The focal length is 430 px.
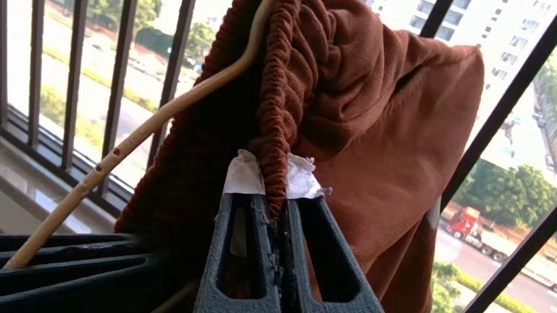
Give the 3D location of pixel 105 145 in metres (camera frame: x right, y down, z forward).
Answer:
(-0.376, -0.024, 0.904)

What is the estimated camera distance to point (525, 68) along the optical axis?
538mm

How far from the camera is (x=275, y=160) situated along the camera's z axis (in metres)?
0.119

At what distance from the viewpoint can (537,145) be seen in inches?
22.21

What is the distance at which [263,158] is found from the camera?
0.402 feet

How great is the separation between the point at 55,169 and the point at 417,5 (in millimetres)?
832

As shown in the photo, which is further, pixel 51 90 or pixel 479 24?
pixel 51 90

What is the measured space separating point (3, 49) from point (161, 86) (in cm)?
46.5

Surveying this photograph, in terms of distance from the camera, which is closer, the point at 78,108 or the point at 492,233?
the point at 492,233

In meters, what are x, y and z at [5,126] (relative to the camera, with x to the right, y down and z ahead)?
(-0.680, -0.075, 1.013)

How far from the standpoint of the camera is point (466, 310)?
687 millimetres

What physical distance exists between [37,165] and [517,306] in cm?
104.5

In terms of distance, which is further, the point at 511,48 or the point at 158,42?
the point at 158,42

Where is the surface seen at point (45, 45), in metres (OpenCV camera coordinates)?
(-0.501, -0.239, 0.893)

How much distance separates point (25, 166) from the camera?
1.008 m

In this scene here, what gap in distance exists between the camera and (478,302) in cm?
67.3

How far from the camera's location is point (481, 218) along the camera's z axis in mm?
629

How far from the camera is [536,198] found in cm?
58.8

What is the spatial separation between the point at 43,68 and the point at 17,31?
0.105m

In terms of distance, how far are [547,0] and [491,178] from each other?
0.219m

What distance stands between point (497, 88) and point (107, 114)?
0.702 meters
